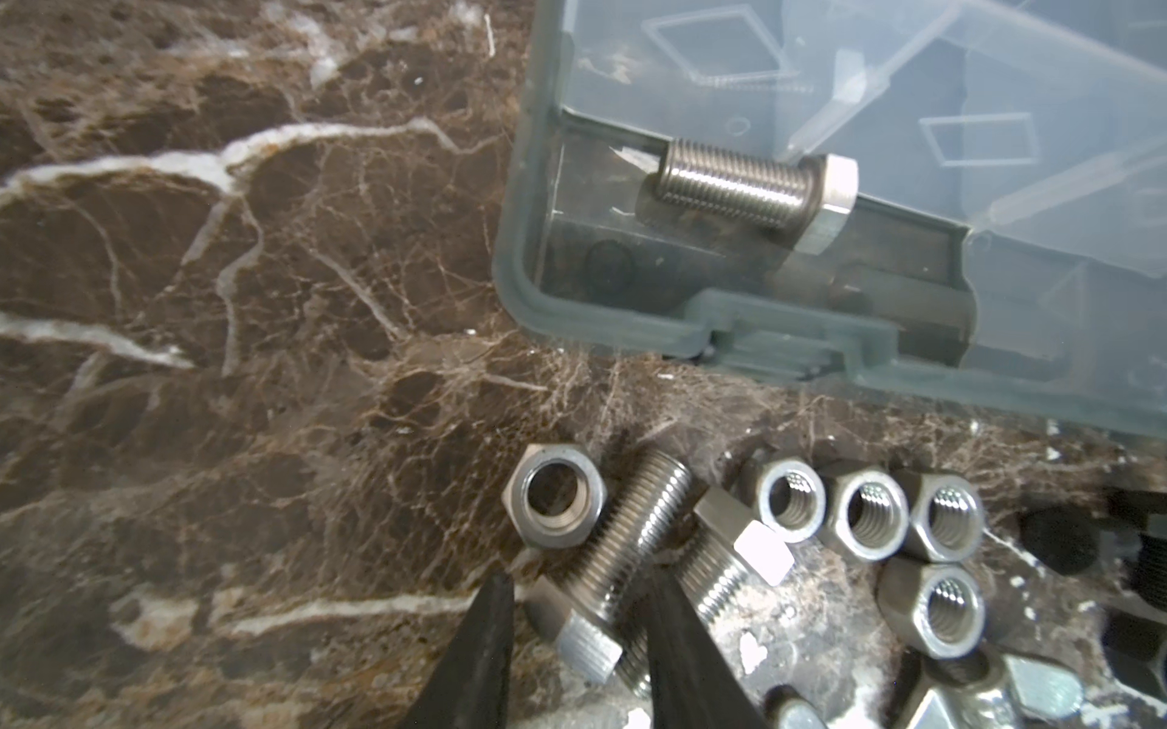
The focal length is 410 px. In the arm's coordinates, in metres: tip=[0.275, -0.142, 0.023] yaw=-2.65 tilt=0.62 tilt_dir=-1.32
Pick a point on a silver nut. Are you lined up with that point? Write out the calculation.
Silver nut: pixel (549, 533)
Where the gripper would land if it went straight down: (576, 600)
Gap right in the image ≈ -0.005 m
Gap up in the image ≈ 0.013 m
Image right, in the arm's axes = (cos(yaw), sin(yaw)) = (cos(-2.65), sin(-2.65)) = (-0.882, -0.472)
Image up, in the arm's axes = (-sin(yaw), cos(yaw)) = (0.472, -0.882)
Move = gap right * image right + gap up * image up = -0.005 * (-0.882, -0.472) + 0.013 * (0.472, -0.882) = (0.011, -0.009) m
Target = tip + move = (0.275, -0.142) + (0.011, -0.009) = (0.286, -0.151) m
Length of the move = sqrt(0.011^2 + (-0.009)^2) = 0.014 m
Lined up (within 0.02 m)? 0.014 < 0.02, so yes
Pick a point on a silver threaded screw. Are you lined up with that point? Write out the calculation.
Silver threaded screw: pixel (622, 545)
Where the gripper would land if it went straight down: (576, 600)
Gap right in the image ≈ 0.012 m
Gap up in the image ≈ 0.010 m
Image right, in the arm's axes = (cos(yaw), sin(yaw)) = (cos(-2.65), sin(-2.65)) = (-0.882, -0.472)
Image up, in the arm's axes = (-sin(yaw), cos(yaw)) = (0.472, -0.882)
Move = gap right * image right + gap up * image up = 0.012 * (-0.882, -0.472) + 0.010 * (0.472, -0.882) = (-0.006, -0.014) m
Target = tip + move = (0.275, -0.142) + (-0.006, -0.014) = (0.269, -0.156) m
Length of the move = sqrt((-0.006)^2 + (-0.014)^2) = 0.015 m
Lined up (within 0.02 m)? 0.015 < 0.02, so yes
